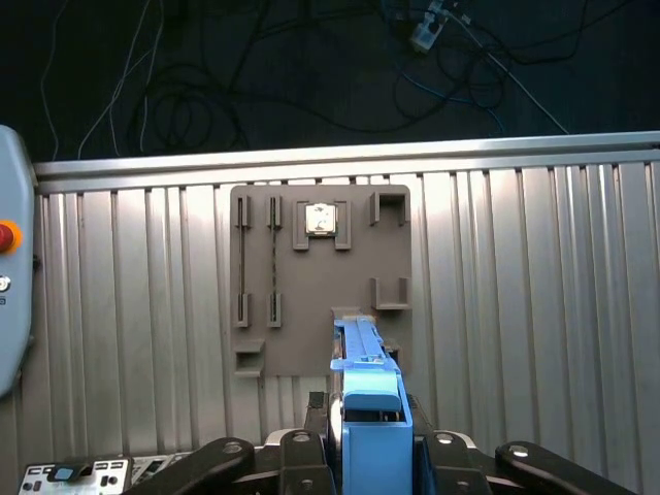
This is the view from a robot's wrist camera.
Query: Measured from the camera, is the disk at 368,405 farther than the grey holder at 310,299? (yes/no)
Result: no
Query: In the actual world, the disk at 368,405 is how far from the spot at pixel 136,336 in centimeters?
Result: around 42.3cm
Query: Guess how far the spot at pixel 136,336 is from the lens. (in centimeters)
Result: around 46.8cm
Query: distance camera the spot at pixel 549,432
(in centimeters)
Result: around 46.9cm
